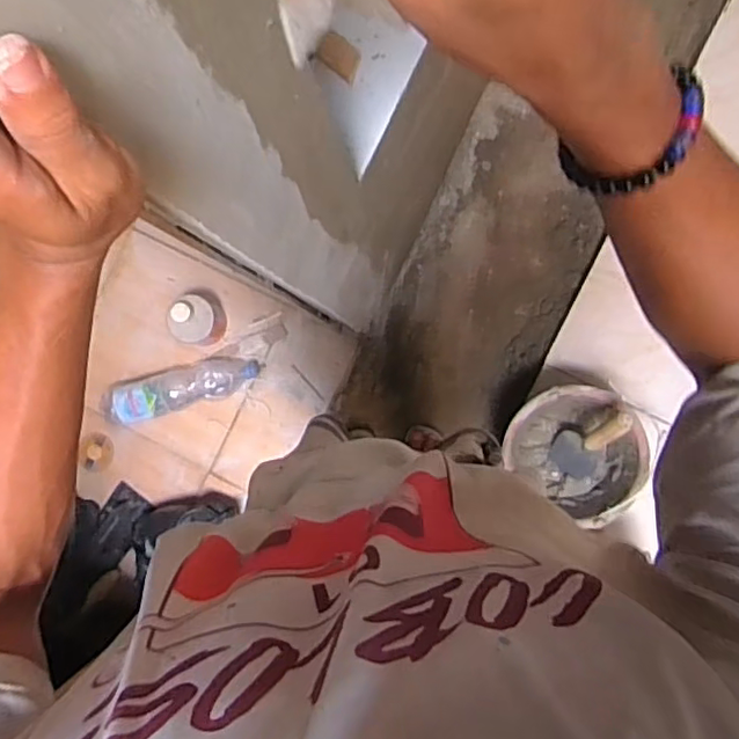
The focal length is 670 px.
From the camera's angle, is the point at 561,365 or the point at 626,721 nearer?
the point at 626,721

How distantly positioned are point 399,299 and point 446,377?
202 millimetres

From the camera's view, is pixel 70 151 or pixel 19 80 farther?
pixel 70 151

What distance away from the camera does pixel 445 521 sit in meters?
0.421

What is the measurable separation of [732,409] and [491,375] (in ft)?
3.732

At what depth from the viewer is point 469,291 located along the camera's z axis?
4.819 feet

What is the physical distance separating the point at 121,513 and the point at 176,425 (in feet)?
0.812

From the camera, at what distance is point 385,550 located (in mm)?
342

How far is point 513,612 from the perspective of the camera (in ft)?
0.927

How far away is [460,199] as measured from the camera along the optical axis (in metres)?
1.461

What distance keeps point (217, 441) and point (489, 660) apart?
51.86 inches

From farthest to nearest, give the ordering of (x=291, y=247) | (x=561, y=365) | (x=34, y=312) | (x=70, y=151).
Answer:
(x=561, y=365)
(x=291, y=247)
(x=34, y=312)
(x=70, y=151)

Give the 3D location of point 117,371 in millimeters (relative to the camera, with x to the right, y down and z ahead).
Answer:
(-594, 4, 1577)

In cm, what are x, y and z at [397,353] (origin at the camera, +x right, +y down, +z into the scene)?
(6.4, -3.5, 150.1)

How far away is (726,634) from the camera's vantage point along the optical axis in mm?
267

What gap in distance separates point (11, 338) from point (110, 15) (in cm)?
14.9

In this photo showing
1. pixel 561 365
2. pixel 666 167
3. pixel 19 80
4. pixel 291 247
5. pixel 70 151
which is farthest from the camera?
pixel 561 365

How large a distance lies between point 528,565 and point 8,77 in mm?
294

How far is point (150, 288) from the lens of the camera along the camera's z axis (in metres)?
1.529

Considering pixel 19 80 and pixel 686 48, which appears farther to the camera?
pixel 686 48

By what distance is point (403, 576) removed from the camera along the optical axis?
317 mm

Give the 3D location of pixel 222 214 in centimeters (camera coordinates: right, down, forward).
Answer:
(-9.5, -10.0, 43.2)

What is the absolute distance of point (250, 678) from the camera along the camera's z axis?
10.35 inches
